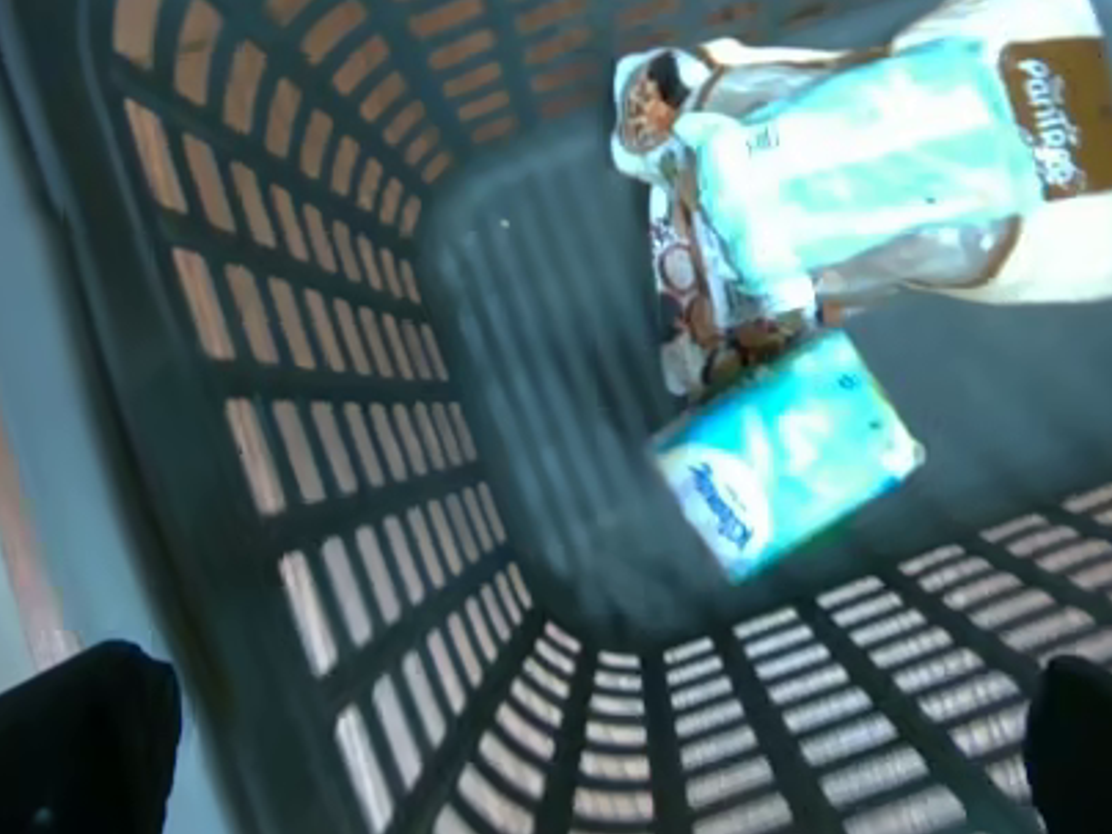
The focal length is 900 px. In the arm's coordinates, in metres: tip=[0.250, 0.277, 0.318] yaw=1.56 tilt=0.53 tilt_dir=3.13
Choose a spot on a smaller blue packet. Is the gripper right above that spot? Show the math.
Smaller blue packet: at (794, 455)
Going straight down, the gripper lands at: (588, 508)
Offset right in the image: about 0.064 m
Offset up in the image: about 0.025 m
Image right, in the arm's axes = (cos(yaw), sin(yaw)) = (cos(1.56), sin(1.56)) = (0.011, 1.000)
Image up, in the arm's axes = (-sin(yaw), cos(yaw)) = (-1.000, 0.011)
Move = offset right * image right + offset up * image up = 0.064 * (0.011, 1.000) + 0.025 * (-1.000, 0.011) = (-0.024, 0.064) m
Target = tip + move = (0.250, 0.277) + (-0.024, 0.064) = (0.226, 0.341) m
Distance to move = sqrt((-0.024)^2 + 0.064^2) = 0.068 m
Lined up (within 0.02 m)? 0.068 >= 0.02, so no
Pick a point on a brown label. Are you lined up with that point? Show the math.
Brown label: at (1058, 130)
Going straight down, the gripper lands at: (588, 508)
Offset right in the image: about 0.193 m
Offset up in the image: about 0.160 m
Image right, in the arm's axes = (cos(yaw), sin(yaw)) = (cos(1.56), sin(1.56)) = (0.011, 1.000)
Image up, in the arm's axes = (-sin(yaw), cos(yaw)) = (-1.000, 0.011)
Move = offset right * image right + offset up * image up = 0.193 * (0.011, 1.000) + 0.160 * (-1.000, 0.011) = (-0.158, 0.195) m
Target = tip + move = (0.250, 0.277) + (-0.158, 0.195) = (0.092, 0.472) m
Distance to move = sqrt((-0.158)^2 + 0.195^2) = 0.251 m
Lined up (within 0.02 m)? 0.251 >= 0.02, so no
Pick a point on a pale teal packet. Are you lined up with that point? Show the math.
Pale teal packet: at (854, 158)
Going straight down, the gripper lands at: (588, 508)
Offset right in the image: about 0.100 m
Offset up in the image: about 0.138 m
Image right, in the arm's axes = (cos(yaw), sin(yaw)) = (cos(1.56), sin(1.56)) = (0.011, 1.000)
Image up, in the arm's axes = (-sin(yaw), cos(yaw)) = (-1.000, 0.011)
Move = offset right * image right + offset up * image up = 0.100 * (0.011, 1.000) + 0.138 * (-1.000, 0.011) = (-0.137, 0.102) m
Target = tip + move = (0.250, 0.277) + (-0.137, 0.102) = (0.113, 0.379) m
Distance to move = sqrt((-0.137)^2 + 0.102^2) = 0.171 m
Lined up (within 0.02 m)? 0.171 >= 0.02, so no
